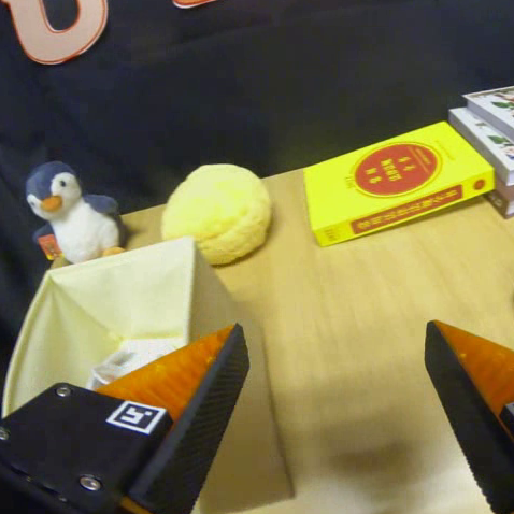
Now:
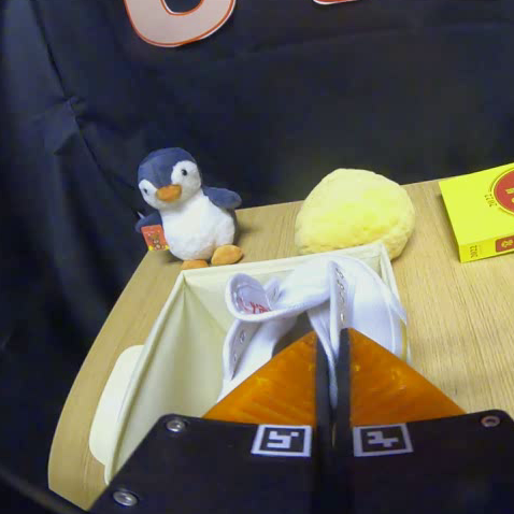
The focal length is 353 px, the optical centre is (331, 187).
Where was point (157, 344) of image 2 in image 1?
[29, 334]
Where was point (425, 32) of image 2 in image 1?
[284, 24]
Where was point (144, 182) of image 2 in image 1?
[30, 196]
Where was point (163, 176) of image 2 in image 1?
[44, 189]
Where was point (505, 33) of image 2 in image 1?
[369, 16]
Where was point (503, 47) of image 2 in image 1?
[367, 30]
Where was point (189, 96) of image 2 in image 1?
[76, 108]
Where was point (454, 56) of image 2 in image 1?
[315, 44]
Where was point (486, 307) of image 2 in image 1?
[342, 289]
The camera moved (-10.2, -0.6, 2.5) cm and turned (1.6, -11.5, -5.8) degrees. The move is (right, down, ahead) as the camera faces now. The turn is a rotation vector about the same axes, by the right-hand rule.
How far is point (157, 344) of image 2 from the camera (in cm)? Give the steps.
In image 1: (29, 334)
Lens distortion: too large to triangulate
Depth by eye: about 21.7 cm
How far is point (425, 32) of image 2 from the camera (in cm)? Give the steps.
In image 1: (284, 24)
Lens distortion: too large to triangulate
Depth by eye: about 55.6 cm
